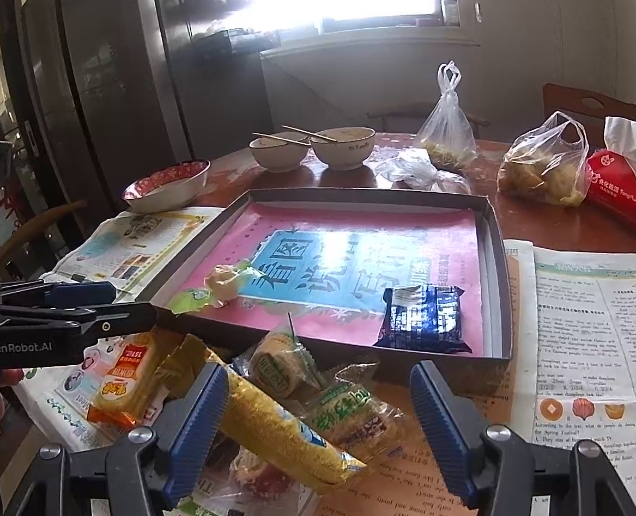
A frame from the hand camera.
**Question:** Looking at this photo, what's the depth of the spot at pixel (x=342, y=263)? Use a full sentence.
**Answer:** The distance from the camera to the spot at pixel (x=342, y=263) is 32.0cm.

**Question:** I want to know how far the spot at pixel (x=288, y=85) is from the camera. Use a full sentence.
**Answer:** The image puts the spot at pixel (x=288, y=85) at a depth of 134.8cm.

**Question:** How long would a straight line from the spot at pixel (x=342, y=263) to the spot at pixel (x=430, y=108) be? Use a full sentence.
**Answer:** The 3D distance between the spot at pixel (x=342, y=263) and the spot at pixel (x=430, y=108) comes to 114.7cm.

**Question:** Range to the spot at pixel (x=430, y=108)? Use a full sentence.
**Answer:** The spot at pixel (x=430, y=108) has a depth from the camera of 119.5cm.

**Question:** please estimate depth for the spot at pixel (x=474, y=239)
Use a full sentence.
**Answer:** The spot at pixel (x=474, y=239) sits 31.1cm from the camera.

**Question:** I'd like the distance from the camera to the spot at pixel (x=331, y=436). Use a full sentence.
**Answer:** The camera is separated from the spot at pixel (x=331, y=436) by 16.4cm.

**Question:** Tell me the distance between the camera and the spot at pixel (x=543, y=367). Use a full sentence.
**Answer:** The camera is separated from the spot at pixel (x=543, y=367) by 19.6cm.

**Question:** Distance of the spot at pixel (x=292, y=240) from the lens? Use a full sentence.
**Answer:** The spot at pixel (x=292, y=240) has a depth from the camera of 36.9cm.

